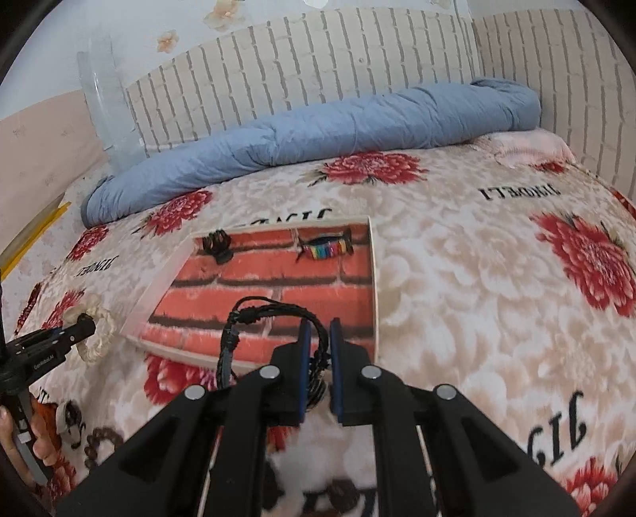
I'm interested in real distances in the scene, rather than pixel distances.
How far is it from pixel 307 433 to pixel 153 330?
0.260 m

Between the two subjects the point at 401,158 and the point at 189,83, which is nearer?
the point at 401,158

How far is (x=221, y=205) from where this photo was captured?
22.89 inches

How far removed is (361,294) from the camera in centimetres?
28.5

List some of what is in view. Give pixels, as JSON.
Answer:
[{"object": "black braided cord bracelet", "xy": [274, 313]}]

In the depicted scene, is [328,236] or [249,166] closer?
[328,236]

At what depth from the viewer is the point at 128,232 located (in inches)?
24.82

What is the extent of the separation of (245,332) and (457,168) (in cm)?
59.7

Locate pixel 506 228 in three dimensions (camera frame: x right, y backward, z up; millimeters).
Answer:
(309, -314, 53)

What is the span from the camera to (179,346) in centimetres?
26.1

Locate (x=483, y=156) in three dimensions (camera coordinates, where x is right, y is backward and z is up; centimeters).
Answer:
(49.6, -56.7, 31.5)

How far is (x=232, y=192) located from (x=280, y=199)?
198 millimetres

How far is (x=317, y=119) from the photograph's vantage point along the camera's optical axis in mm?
691

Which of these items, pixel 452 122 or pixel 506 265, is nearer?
pixel 506 265

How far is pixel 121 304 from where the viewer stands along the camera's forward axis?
34.4cm

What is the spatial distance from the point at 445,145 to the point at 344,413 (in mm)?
832

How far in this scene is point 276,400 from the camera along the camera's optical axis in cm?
6.7

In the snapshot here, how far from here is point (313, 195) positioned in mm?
500
